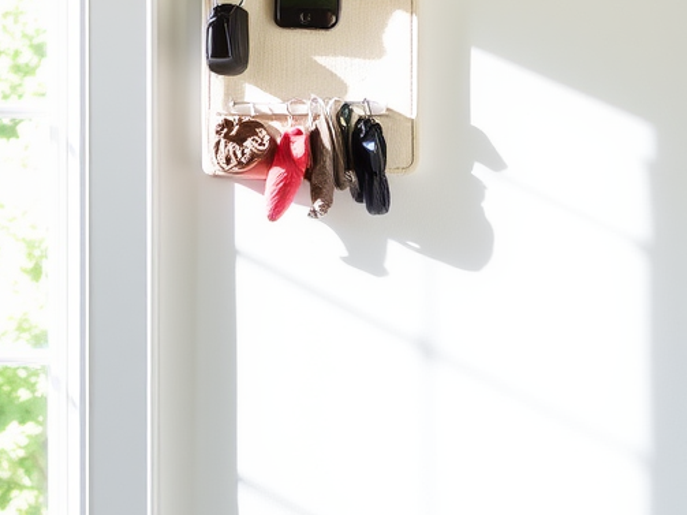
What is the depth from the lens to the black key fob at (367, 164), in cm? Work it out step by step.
Edges: (366, 113), (374, 215)
Real size across the line of sight ≈ 14.1 cm
Apparent size = √((374 − 366)² + (215 − 113)²) = 102 px
Focal length ≈ 1500 px
Distance = focal length × real size / apparent size = 1500 × 14.1 / 102 = 207.4 cm
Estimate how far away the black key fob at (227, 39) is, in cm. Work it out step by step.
Edges: (226, 3), (226, 75)
Real size across the line of sight ≈ 10.1 cm
Apparent size = 75 − 3 = 72 px
Distance = focal length × real size / apparent size = 1500 × 10.1 / 72 = 210.4 cm
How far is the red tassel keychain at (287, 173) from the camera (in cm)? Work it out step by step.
Edges: (302, 126), (270, 221)
Real size across the line of sight ≈ 13.9 cm
Apparent size = √((302 − 270)² + (221 − 126)²) = 100 px
Distance = focal length × real size / apparent size = 1500 × 13.9 / 100 = 208.5 cm
